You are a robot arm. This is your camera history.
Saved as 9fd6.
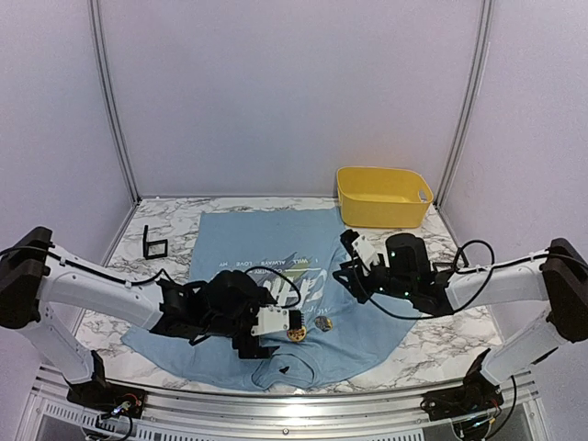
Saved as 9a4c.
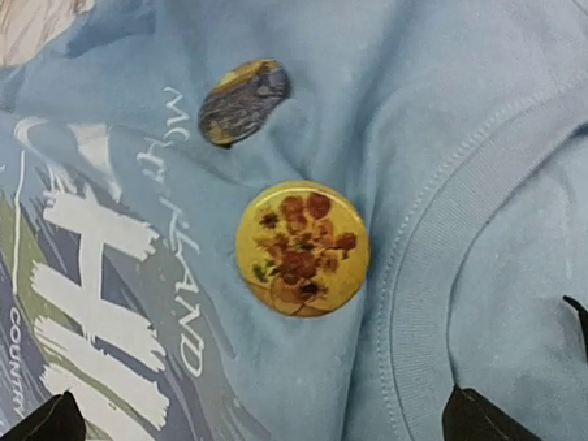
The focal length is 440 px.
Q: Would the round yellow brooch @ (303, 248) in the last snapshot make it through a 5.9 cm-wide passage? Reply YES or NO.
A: YES.
